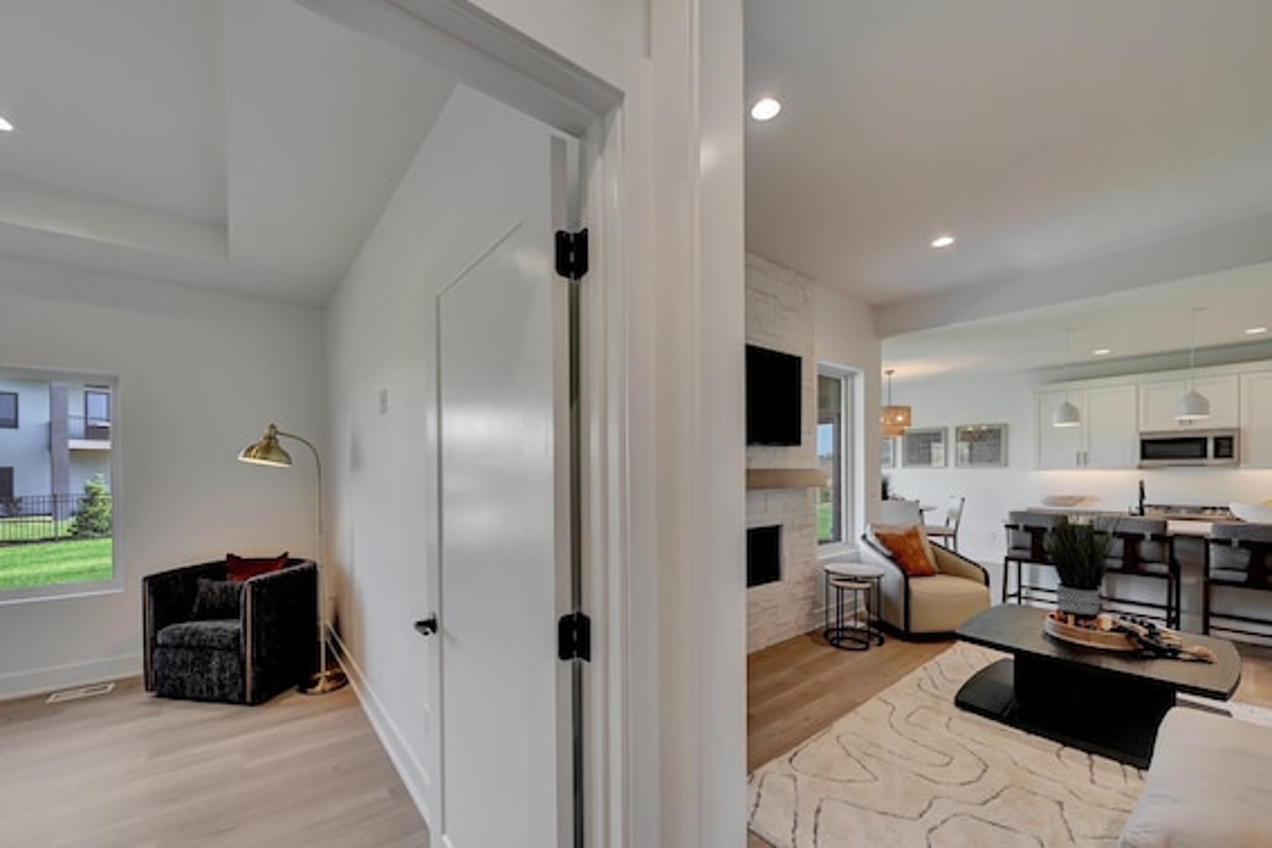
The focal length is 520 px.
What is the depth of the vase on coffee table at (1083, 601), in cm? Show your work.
Endpoints: (1057, 601), (1103, 601)
True size ~ 23.5 cm
Size in pixels = 1103 - 1057 = 46 px
Distance from the camera = focal length * true size / size in pixels = 520 * 23.5 / 46 = 265.7 cm
